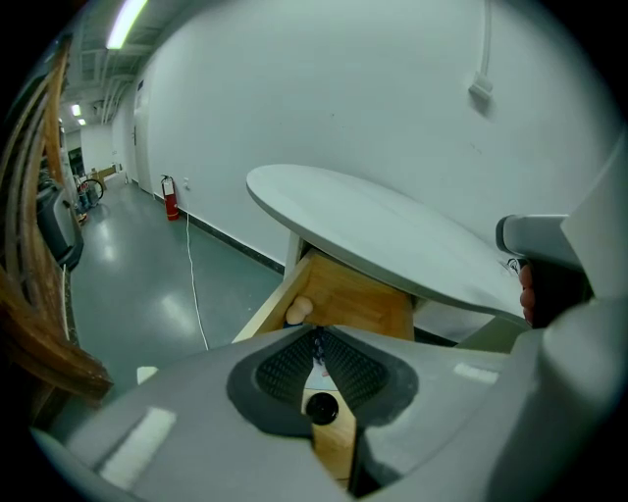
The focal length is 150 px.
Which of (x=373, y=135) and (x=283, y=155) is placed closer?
(x=373, y=135)

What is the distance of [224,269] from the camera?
0.97 m

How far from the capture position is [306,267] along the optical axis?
291 mm

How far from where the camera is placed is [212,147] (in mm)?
727

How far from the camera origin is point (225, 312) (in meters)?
0.77

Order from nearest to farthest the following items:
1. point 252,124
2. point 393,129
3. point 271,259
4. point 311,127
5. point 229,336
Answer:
point 393,129 < point 311,127 < point 252,124 < point 229,336 < point 271,259

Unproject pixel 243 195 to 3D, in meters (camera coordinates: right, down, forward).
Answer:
(-0.442, -0.359, 0.829)

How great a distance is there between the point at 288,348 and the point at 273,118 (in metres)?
0.85

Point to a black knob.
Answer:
(321, 407)

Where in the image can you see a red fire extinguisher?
(172, 197)

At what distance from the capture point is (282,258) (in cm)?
96.4

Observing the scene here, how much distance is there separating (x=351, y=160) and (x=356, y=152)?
3.7cm

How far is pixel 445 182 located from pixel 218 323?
1.29 m

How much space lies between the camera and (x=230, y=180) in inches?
31.81

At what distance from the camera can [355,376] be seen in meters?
0.07

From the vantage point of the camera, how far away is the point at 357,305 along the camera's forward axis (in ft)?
1.09

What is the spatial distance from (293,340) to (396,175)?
0.64 meters

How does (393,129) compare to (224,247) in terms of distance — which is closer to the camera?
(393,129)

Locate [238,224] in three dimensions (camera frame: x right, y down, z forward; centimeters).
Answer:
(-53.8, -20.8, 96.5)
